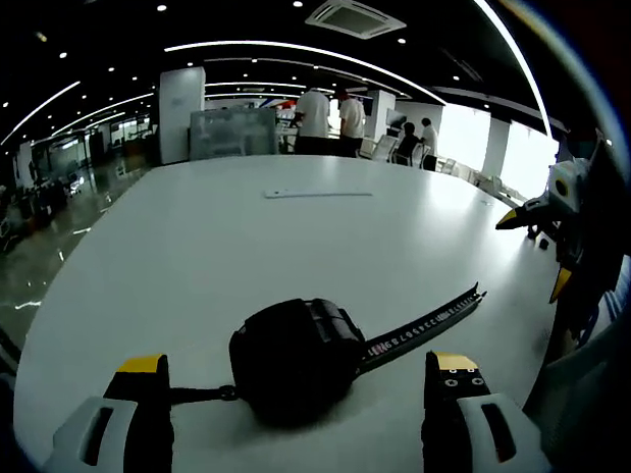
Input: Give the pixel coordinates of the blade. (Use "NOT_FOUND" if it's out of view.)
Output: 421,323
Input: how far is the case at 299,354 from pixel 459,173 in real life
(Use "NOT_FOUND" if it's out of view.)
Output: about 5968 mm
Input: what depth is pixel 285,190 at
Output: about 525 mm
